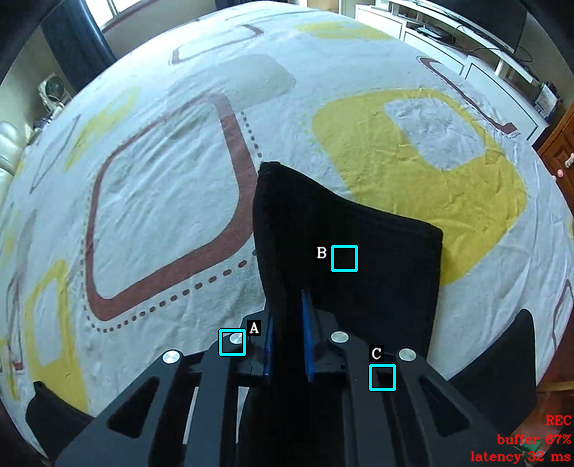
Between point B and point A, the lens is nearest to point A.
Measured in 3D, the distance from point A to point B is 84 millimetres.
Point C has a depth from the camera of 62 millimetres.
